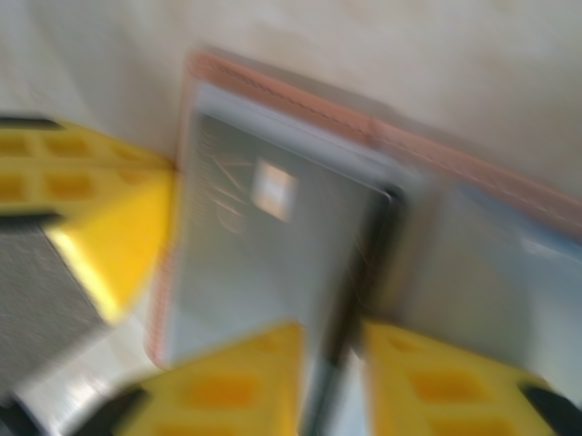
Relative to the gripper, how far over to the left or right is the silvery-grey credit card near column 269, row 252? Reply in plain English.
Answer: It's 15 mm left.
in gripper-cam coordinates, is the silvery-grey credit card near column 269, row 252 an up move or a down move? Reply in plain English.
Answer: Up in the wrist-cam view.
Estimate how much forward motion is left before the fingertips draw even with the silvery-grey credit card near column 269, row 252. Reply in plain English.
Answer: 12 mm from the fingertips.
